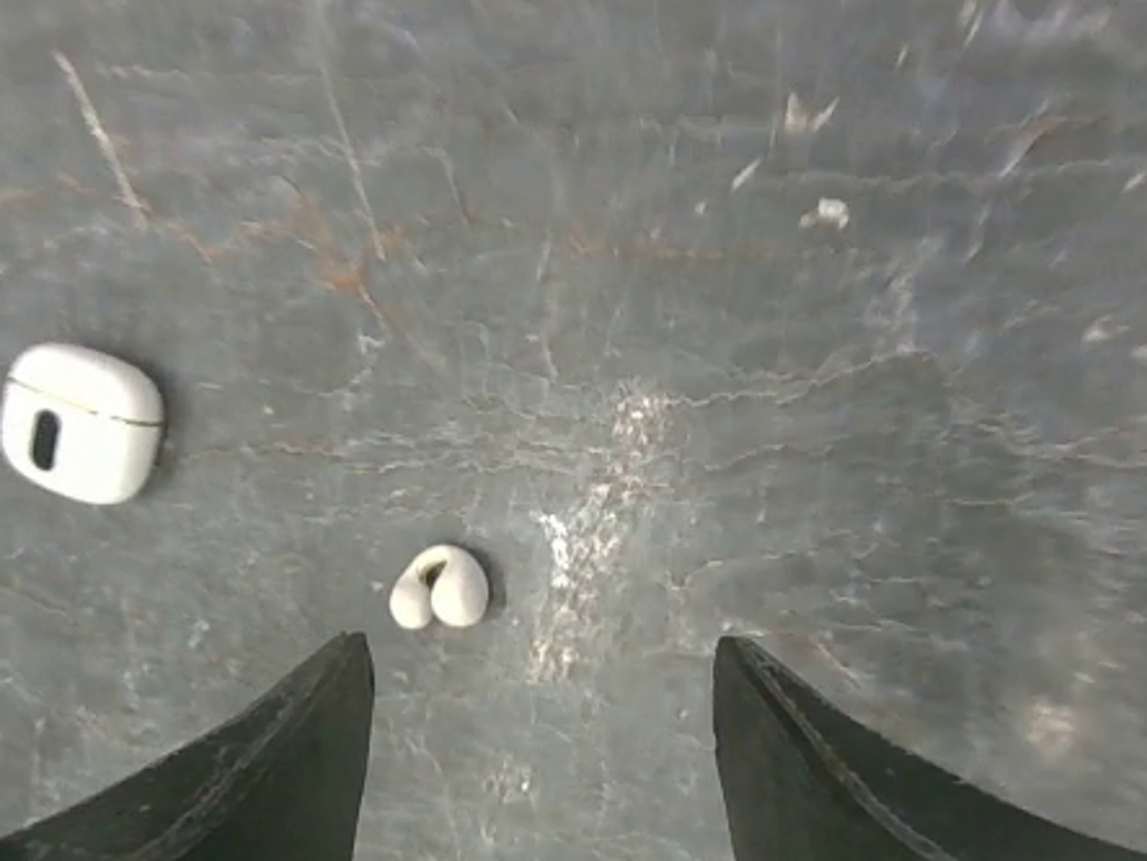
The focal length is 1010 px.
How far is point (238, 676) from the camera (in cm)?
30.7
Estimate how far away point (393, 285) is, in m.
0.282
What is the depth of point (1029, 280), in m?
0.222
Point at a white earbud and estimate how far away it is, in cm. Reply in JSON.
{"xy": [443, 588], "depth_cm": 26.5}
